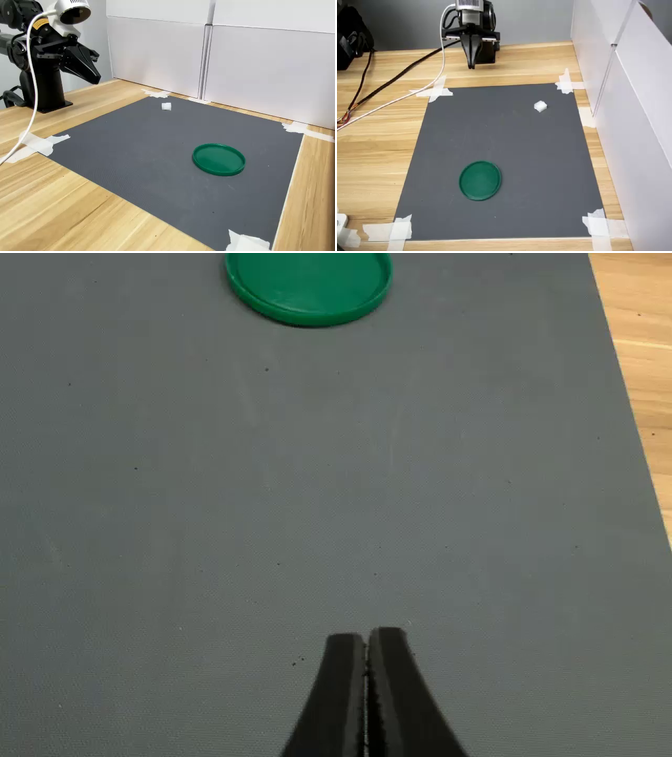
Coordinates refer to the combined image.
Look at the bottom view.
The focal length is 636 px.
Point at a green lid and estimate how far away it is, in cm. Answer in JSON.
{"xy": [310, 282], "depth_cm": 33.5}
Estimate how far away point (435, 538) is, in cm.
25.8
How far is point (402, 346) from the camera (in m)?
0.320
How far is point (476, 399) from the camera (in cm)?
30.5
